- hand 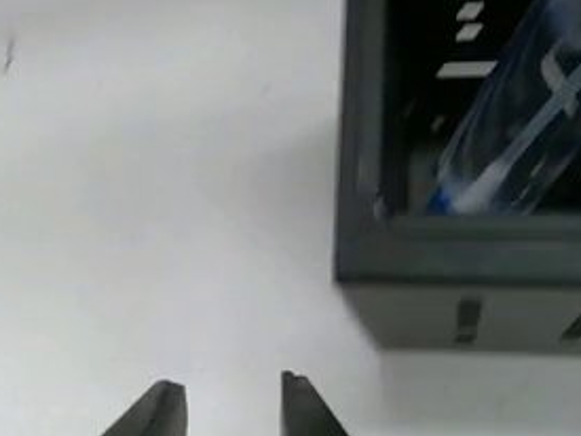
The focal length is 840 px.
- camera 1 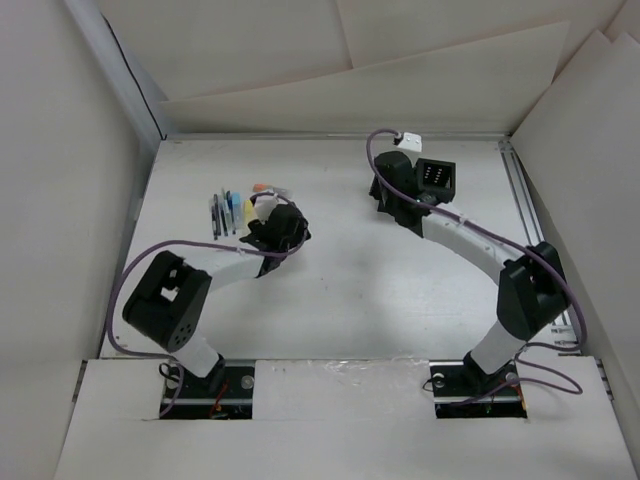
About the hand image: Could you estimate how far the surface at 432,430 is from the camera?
30.4cm.
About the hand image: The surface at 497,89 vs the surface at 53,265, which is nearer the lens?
It's the surface at 497,89.
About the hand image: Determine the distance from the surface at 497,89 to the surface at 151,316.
Best guess: 17.2cm.
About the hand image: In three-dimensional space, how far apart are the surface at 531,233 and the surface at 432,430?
13.8cm or so.
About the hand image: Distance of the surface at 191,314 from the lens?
It's about 33.3cm away.
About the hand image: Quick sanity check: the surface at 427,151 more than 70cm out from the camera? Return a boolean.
False
